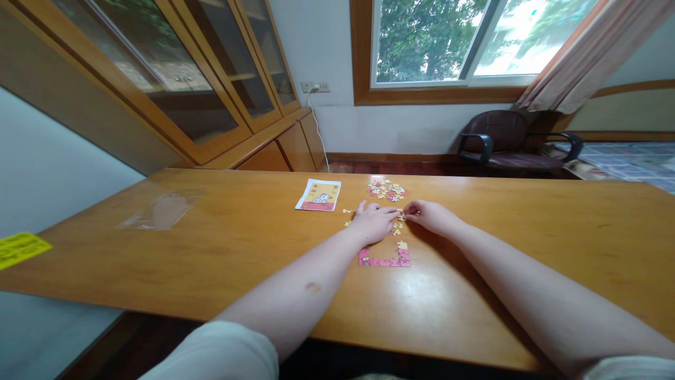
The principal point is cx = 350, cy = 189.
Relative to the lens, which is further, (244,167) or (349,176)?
(244,167)

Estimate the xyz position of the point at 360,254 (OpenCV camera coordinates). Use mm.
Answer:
(20, 178, 340)

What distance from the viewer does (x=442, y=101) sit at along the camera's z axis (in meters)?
1.454

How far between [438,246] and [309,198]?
1.185 feet

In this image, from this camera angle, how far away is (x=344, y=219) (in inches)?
16.35

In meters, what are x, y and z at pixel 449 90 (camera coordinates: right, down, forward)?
(0.812, -1.095, 1.362)

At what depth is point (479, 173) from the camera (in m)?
1.679

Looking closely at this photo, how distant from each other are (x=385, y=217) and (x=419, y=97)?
1.646 metres

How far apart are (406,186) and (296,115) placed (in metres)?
1.205

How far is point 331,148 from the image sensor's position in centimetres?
181.7

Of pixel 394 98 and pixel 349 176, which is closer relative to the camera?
pixel 349 176

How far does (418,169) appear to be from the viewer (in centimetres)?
183.2

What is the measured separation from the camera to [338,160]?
193.6 centimetres

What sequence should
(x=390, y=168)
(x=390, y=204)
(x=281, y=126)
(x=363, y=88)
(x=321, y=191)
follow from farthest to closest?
(x=390, y=168) > (x=363, y=88) > (x=281, y=126) > (x=321, y=191) > (x=390, y=204)

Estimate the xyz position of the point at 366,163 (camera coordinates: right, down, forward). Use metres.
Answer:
(0.179, -0.407, 1.925)

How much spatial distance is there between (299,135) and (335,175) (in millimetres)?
901

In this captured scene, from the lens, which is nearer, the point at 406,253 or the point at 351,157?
the point at 406,253

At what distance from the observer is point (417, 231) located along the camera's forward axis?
0.382 m

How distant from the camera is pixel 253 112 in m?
1.690

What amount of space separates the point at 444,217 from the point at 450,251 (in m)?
0.100

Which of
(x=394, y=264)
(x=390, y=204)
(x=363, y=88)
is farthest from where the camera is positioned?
(x=363, y=88)

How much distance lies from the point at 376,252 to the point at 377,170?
163.7 cm

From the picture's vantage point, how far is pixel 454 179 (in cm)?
54.7
